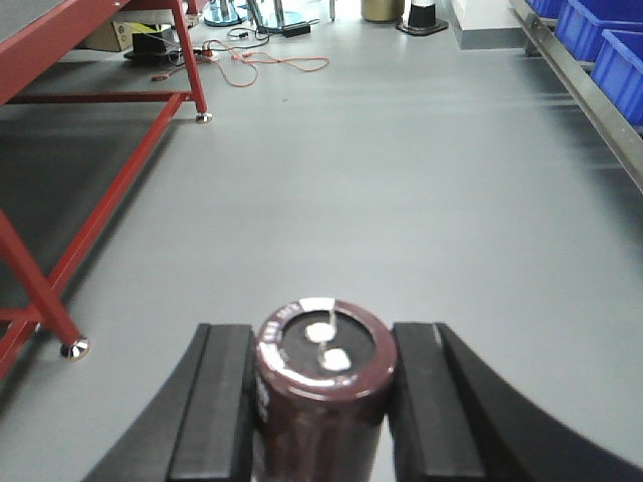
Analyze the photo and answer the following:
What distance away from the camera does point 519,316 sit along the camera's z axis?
139.0 cm

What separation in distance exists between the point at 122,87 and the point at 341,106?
1219 millimetres

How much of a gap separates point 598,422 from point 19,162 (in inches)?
91.76

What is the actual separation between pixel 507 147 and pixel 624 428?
3.908 ft

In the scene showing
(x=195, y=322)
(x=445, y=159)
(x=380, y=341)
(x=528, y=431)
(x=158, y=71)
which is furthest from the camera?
(x=158, y=71)

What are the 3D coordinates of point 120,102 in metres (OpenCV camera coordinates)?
(-0.950, -0.583, 2.313)

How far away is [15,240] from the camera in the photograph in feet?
3.622

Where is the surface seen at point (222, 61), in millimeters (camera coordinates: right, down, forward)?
(-585, -965, 2872)

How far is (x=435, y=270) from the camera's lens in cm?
154.1

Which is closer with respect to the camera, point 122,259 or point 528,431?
point 528,431

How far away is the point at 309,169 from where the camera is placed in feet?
6.554

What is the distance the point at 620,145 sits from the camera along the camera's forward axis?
142.7cm

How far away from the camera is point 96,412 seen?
124.8 cm

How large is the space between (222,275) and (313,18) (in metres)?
2.288

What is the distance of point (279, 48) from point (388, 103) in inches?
37.88

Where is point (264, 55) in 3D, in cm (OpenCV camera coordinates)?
(-34.3, -101.4, 290.8)

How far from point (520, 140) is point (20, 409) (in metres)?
1.973

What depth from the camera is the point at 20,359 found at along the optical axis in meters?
1.380

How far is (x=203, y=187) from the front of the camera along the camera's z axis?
6.391 ft

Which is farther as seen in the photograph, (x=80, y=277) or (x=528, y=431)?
(x=80, y=277)

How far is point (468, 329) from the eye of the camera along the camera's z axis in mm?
1369

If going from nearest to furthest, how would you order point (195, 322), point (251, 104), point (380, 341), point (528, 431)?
1. point (528, 431)
2. point (380, 341)
3. point (195, 322)
4. point (251, 104)

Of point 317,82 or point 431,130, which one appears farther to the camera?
point 317,82
